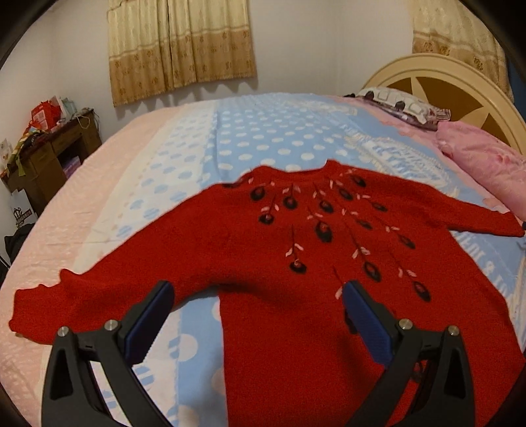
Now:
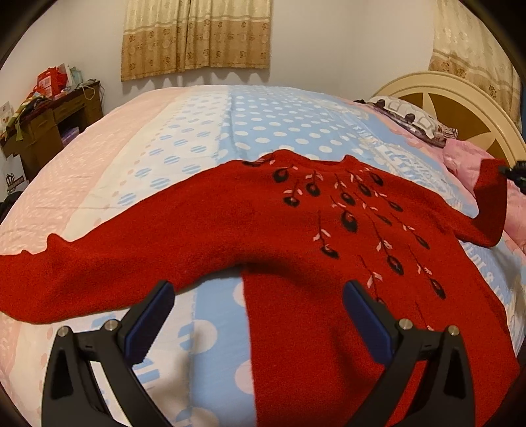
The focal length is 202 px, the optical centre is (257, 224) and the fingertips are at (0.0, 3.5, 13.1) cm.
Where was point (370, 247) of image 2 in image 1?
[345, 256]
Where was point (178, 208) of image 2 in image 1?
[166, 237]
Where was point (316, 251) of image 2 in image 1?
[288, 266]
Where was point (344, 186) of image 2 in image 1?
[323, 194]
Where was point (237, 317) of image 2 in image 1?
[214, 331]
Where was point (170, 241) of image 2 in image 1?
[160, 268]
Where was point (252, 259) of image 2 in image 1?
[228, 280]
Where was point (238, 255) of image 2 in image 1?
[216, 277]
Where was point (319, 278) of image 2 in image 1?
[290, 293]
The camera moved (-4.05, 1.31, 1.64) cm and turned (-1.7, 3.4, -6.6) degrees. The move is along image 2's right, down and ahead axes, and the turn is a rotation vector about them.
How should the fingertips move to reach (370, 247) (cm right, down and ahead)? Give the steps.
Same point in image 1: (345, 256)
Lens distortion: too large to triangulate
Estimated depth ≈ 18.2 cm
Right of the camera ≈ 11.6 cm
Down from the camera ≈ 2.4 cm
Offset = (right, down, depth) − fingertips = (11.6, 2.4, 18.2) − (0.0, 3.5, 13.1) = (11.6, -1.1, 5.1) cm
Would closing now pinch that exact spot? no
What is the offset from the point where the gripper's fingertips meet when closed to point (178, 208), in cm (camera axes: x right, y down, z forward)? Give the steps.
Same point in image 1: (166, 237)
Lens distortion: too large to triangulate
Estimated depth ≈ 20.7 cm
Right of the camera ≈ -8.6 cm
Down from the camera ≈ -1.7 cm
Offset = (right, down, depth) − fingertips = (-8.6, -1.7, 20.7) − (0.0, 3.5, 13.1) = (-8.6, -5.2, 7.6) cm
Would closing now pinch that exact spot? no
